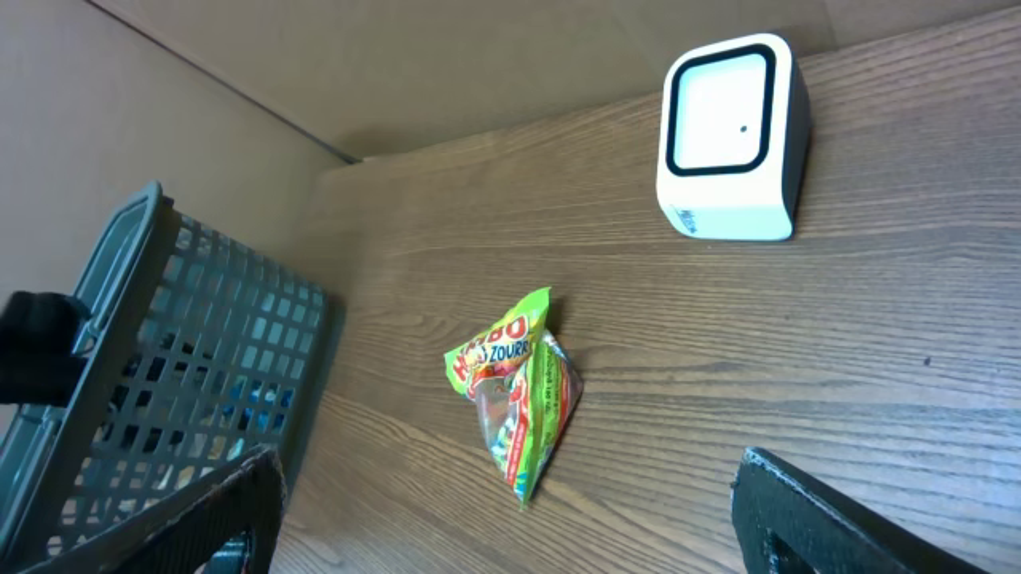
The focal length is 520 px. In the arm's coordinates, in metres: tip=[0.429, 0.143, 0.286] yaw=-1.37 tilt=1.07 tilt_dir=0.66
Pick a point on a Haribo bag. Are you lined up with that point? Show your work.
Haribo bag: pixel (512, 373)
Going straight down, the gripper lands at: (826, 525)
Error right in the image ≈ -0.198 m
Error up in the image ≈ 0.120 m
Image right, in the arm's axes = (cos(yaw), sin(yaw)) = (cos(-1.37), sin(-1.37)) = (0.199, -0.980)
Image up, in the arm's axes = (-sin(yaw), cos(yaw)) = (0.980, 0.199)
Move = error right × image right + error up × image up = -0.198 × (0.199, -0.980) + 0.120 × (0.980, 0.199) = (0.078, 0.218) m
Goal = tip + move = (0.429, 0.143) + (0.078, 0.218) = (0.507, 0.361) m
Distance to move = √(0.078² + 0.218²) = 0.232 m
Lined up (within 0.02 m)? 0.232 ≥ 0.02, so no
